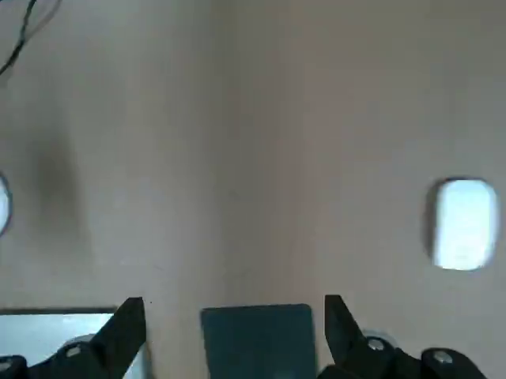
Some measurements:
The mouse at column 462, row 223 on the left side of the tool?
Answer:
no
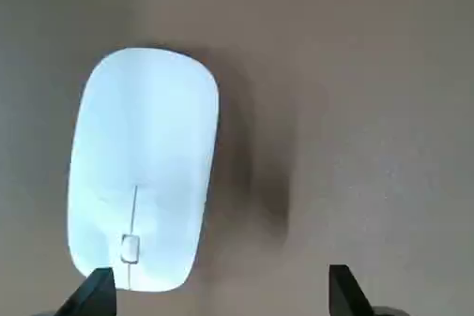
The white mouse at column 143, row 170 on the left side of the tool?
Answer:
yes
